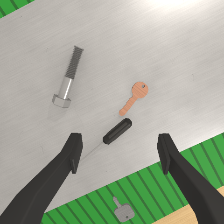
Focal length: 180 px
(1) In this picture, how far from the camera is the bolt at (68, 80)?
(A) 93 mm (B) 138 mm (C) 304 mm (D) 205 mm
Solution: D
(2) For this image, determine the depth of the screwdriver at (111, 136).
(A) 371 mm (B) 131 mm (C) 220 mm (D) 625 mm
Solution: C
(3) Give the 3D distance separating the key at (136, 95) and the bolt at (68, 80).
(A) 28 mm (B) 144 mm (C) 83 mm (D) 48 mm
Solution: C
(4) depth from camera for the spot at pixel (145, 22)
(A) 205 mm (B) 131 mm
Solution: A
